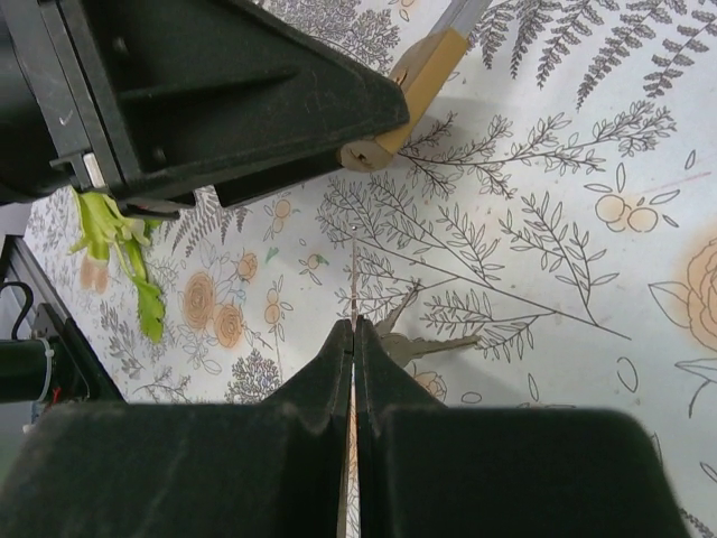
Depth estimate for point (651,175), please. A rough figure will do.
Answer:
14 cm
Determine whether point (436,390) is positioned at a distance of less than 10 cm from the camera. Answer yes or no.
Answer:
no
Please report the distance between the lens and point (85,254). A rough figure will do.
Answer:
45 cm
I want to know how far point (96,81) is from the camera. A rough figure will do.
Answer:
11 cm
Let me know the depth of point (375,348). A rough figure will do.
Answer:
12 cm
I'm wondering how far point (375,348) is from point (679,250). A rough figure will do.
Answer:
10 cm
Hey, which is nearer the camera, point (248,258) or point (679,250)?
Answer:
point (679,250)
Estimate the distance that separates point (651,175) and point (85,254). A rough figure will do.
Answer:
49 cm
